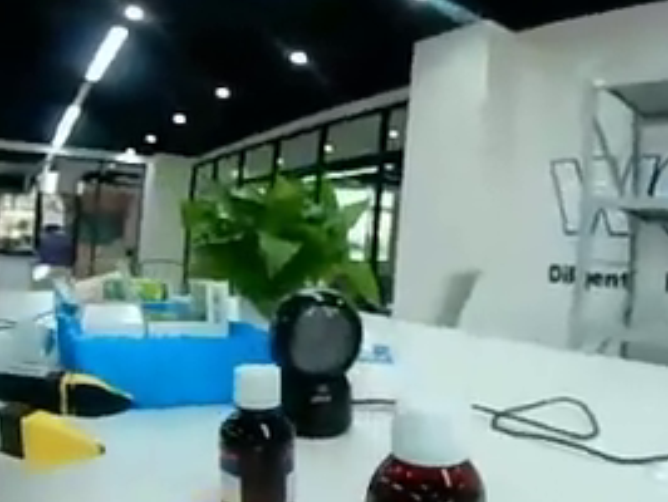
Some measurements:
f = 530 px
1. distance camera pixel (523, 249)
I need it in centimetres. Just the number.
307.1
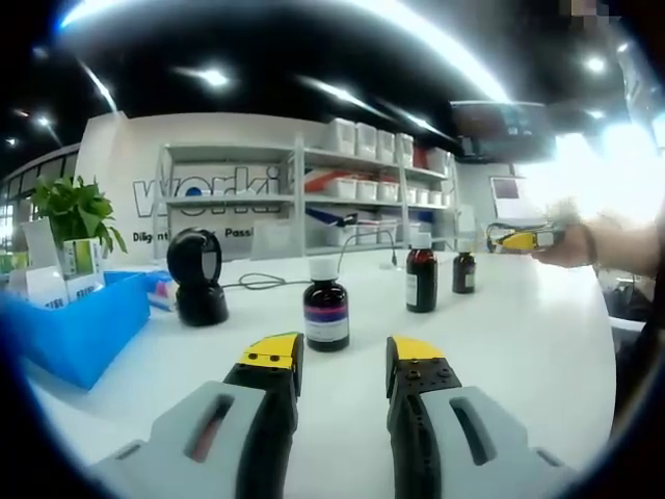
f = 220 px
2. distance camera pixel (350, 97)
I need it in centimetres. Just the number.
275.1
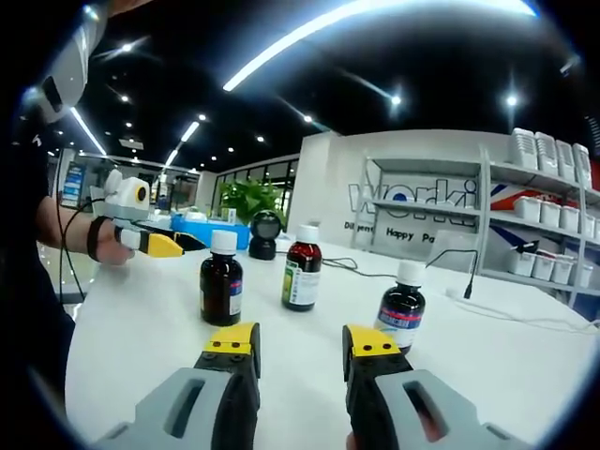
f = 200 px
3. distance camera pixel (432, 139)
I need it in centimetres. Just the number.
221.0
